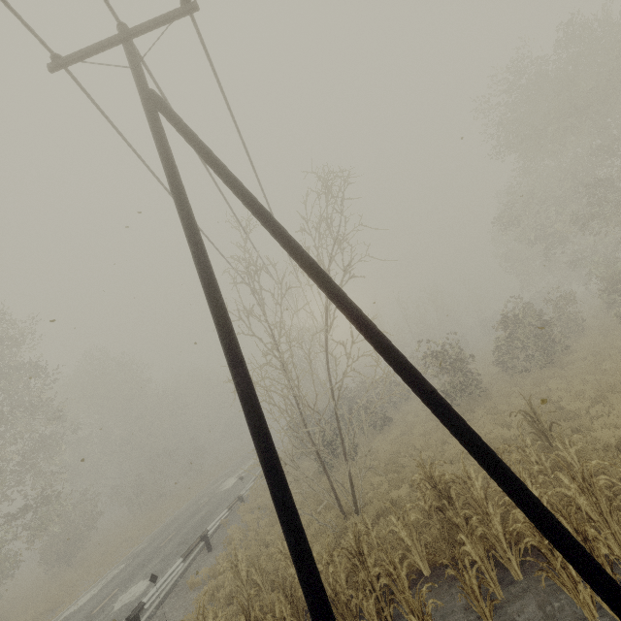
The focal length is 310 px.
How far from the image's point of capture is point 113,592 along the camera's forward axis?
1382cm

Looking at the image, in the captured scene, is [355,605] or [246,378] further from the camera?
[355,605]

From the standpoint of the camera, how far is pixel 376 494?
11219 millimetres

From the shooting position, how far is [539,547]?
4.96 m

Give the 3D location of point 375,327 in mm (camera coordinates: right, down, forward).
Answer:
(922, 239, 4371)

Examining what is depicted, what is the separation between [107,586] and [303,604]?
44.4 ft

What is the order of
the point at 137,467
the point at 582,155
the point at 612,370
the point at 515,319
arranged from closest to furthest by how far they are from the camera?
the point at 612,370, the point at 515,319, the point at 582,155, the point at 137,467

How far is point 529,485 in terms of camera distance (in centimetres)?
628

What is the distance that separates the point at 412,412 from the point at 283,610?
16420mm

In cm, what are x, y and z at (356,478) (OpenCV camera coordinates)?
(204, 746, 1375)

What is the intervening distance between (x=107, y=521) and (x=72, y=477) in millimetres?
13802

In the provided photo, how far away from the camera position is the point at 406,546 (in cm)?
795

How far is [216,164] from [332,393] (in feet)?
26.6

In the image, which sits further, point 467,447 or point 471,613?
point 471,613

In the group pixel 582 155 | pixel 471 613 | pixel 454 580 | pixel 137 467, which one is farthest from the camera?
pixel 137 467

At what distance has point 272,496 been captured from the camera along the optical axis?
4074 millimetres

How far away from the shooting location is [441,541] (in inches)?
288

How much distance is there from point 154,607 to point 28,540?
12721 mm

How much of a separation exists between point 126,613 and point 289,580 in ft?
23.9

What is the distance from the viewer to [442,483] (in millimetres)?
7055

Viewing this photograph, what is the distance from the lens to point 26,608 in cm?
1817

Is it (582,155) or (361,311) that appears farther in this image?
(582,155)
